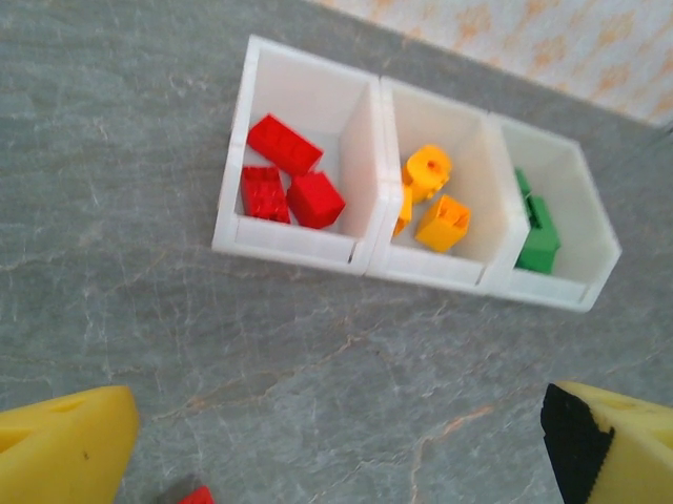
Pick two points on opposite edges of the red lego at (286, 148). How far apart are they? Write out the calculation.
True size: about 6.4 cm
Edges: (254, 126), (312, 167)
Size in the image = sqrt((312 - 254)^2 + (167 - 126)^2) = 71 px
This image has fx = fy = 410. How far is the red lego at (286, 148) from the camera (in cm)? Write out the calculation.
Distance = focal length * true size / size in the image = 410 * 6.4 / 71 = 37.0 cm
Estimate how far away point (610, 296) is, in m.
0.472
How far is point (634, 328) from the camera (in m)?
0.460
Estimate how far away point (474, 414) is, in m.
0.339
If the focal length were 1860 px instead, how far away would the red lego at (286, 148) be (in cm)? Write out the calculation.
Distance = focal length * true size / size in the image = 1860 * 6.4 / 71 = 167.7 cm
